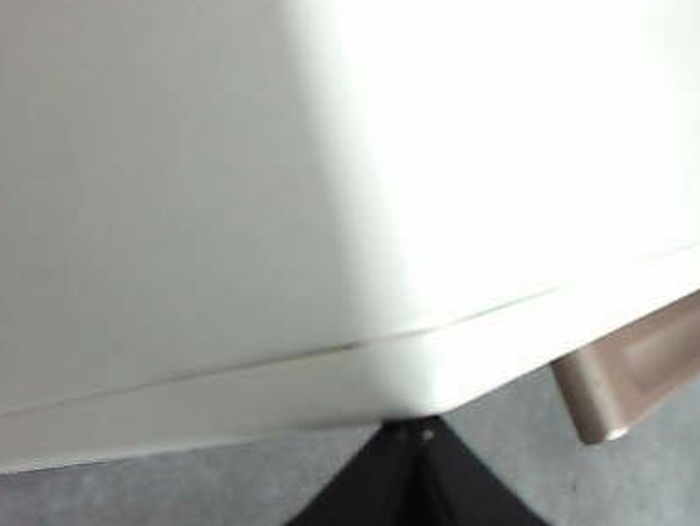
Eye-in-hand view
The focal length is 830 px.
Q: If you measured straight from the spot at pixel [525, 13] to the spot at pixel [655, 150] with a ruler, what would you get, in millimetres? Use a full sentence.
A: The estimated distance from the spot at pixel [655, 150] to the spot at pixel [525, 13] is 62 mm.
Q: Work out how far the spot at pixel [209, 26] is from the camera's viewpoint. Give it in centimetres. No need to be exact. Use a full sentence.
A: The spot at pixel [209, 26] appears at a camera distance of 13 cm.
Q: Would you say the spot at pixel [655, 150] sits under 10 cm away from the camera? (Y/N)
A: N
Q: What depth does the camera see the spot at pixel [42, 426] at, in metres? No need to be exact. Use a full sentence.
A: In camera coordinates, the spot at pixel [42, 426] has a depth of 0.17 m.
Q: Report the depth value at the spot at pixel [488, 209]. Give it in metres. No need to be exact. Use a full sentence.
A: The spot at pixel [488, 209] is at a depth of 0.14 m.
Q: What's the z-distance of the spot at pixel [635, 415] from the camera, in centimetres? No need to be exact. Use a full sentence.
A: The depth of the spot at pixel [635, 415] is 19 cm.
